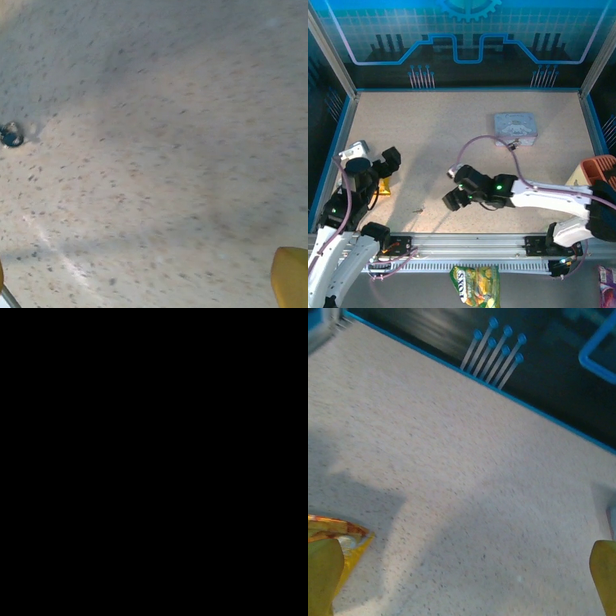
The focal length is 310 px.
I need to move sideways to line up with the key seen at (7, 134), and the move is 105 millimeters left.
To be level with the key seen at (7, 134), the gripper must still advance 167 millimeters.
